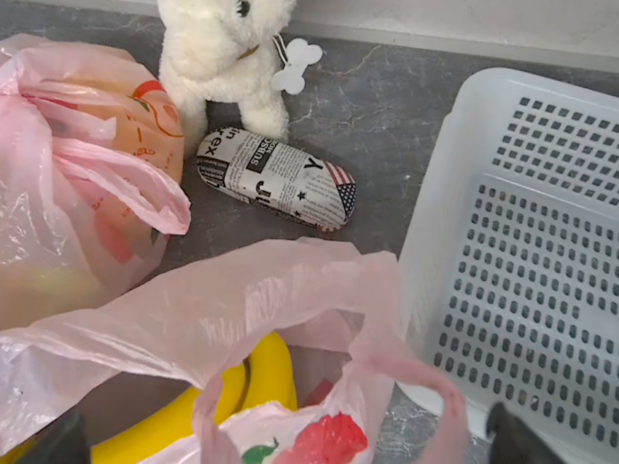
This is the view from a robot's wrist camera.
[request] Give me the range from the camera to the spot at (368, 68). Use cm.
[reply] 53.5
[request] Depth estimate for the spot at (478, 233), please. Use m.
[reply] 0.457
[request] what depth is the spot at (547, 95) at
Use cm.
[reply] 39.5
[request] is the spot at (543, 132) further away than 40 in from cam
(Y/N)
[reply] N
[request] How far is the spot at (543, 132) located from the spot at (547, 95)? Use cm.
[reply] 3.6
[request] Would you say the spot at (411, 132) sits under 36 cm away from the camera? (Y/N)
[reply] N
